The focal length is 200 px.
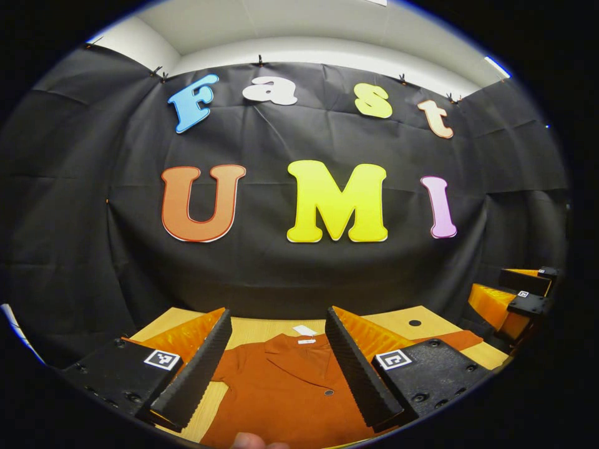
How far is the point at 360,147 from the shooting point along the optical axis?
0.67 m

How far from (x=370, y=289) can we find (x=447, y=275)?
41.1 cm

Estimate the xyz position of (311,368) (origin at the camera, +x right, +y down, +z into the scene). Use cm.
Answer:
(4.0, 39.4, 36.4)

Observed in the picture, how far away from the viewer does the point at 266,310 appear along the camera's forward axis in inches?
25.30

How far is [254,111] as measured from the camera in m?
0.64

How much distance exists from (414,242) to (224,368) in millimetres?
747

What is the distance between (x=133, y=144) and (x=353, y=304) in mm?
1142

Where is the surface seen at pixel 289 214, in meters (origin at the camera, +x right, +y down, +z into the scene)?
(-0.030, -0.037, 0.635)

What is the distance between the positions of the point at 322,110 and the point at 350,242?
583 mm

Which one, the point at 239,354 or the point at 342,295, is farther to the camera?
the point at 342,295

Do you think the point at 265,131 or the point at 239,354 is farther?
the point at 265,131

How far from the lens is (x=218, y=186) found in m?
0.62

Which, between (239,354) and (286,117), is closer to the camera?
(239,354)

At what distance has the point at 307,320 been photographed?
65.9 centimetres

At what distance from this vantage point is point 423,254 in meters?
0.67

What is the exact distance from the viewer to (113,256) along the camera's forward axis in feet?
1.68

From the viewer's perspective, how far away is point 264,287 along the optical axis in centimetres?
62.2
